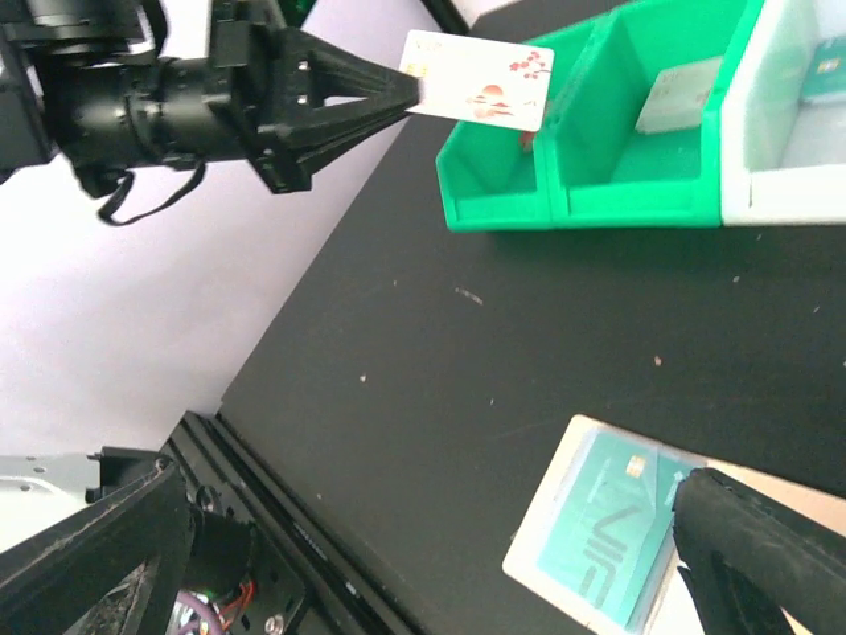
1. If the teal card at pixel 606,549 is struck on the side facing away from the white credit card at pixel 473,80, which way does it get knocked from the camera's view, left or right?
Left
2. To slide the teal card at pixel 606,549 toward the white credit card at pixel 473,80, which way do I push it, right or left, from the camera's view?
Left
